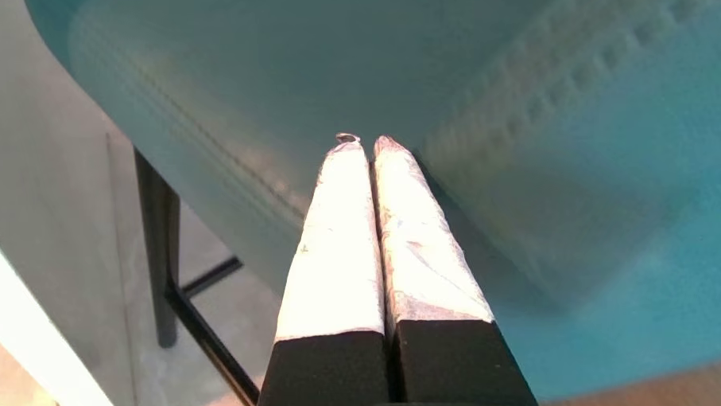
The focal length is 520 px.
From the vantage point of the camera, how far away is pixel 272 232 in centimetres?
17.1

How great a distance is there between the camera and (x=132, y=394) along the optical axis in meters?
0.692

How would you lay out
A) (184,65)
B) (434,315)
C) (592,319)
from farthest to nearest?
(184,65) → (592,319) → (434,315)

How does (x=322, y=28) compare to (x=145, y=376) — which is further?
(x=145, y=376)

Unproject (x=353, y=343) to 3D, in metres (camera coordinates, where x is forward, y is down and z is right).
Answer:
(0.080, 0.022, -0.001)

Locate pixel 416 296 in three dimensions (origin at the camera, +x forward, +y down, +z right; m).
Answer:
(0.089, 0.016, 0.009)

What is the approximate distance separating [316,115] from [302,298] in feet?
0.389

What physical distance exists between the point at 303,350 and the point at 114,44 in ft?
0.653

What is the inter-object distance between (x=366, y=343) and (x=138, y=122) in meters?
0.180

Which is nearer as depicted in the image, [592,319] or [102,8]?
[592,319]

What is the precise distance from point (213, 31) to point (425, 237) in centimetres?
16.7

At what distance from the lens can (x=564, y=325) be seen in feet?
0.528

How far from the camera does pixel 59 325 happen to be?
0.409 m

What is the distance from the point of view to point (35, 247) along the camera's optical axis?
38.5 cm

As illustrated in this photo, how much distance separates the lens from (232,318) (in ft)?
2.636

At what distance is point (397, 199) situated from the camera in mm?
112

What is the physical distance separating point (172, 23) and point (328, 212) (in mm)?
162

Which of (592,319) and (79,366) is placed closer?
(592,319)

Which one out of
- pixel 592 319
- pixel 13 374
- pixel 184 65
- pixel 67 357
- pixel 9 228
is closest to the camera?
pixel 592 319

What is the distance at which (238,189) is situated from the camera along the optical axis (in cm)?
17.8

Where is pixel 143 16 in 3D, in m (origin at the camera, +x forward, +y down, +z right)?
(0.227, -0.086, -0.100)

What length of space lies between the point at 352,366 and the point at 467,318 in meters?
0.021

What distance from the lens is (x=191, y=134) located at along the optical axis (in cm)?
19.2
